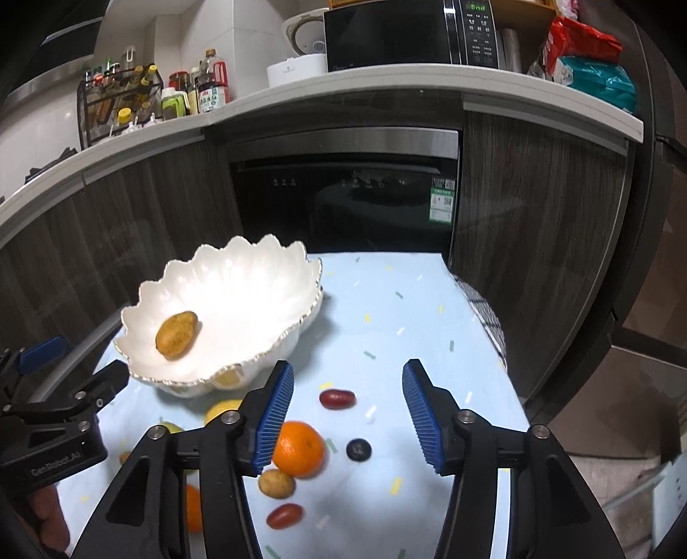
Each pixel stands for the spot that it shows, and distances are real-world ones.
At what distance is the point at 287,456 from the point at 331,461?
0.044 meters

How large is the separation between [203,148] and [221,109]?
127 millimetres

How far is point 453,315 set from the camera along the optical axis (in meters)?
0.312

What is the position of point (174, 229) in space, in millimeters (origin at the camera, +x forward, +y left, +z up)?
(564, 448, 171)

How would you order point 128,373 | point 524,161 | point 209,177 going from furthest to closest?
point 209,177 → point 524,161 → point 128,373

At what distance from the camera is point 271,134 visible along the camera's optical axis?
506 millimetres

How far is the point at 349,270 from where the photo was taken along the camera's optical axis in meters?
0.423

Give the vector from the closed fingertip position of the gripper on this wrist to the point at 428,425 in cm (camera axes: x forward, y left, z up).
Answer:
(-5.4, -2.5, -0.5)

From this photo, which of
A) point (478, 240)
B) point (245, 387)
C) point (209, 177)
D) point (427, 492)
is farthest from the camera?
point (209, 177)

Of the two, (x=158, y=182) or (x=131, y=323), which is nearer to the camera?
(x=131, y=323)

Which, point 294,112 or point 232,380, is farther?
point 294,112

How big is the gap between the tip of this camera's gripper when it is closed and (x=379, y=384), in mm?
135

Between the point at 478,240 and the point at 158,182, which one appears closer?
the point at 478,240

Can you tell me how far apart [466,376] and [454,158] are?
344 millimetres

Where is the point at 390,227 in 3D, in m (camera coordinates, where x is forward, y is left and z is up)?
(0.514, -0.087, 0.138)

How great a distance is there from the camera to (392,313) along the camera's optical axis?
33.3cm

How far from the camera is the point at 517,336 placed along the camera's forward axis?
497 mm

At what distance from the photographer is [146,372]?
21.9 cm

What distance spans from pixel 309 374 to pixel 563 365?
22.83 inches

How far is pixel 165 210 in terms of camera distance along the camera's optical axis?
52.4cm

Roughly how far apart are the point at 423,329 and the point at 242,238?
11.95 inches

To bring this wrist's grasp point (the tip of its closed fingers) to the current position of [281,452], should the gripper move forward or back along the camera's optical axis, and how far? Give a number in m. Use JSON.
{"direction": "forward", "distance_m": 0.038}

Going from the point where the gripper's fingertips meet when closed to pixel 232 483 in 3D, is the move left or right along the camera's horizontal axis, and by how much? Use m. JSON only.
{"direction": "left", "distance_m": 0.029}

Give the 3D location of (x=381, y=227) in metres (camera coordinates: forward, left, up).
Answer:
(0.525, -0.070, 0.140)

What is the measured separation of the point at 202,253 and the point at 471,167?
0.466 metres

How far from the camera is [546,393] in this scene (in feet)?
1.644

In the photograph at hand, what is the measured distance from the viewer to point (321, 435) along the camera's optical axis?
8.25 inches
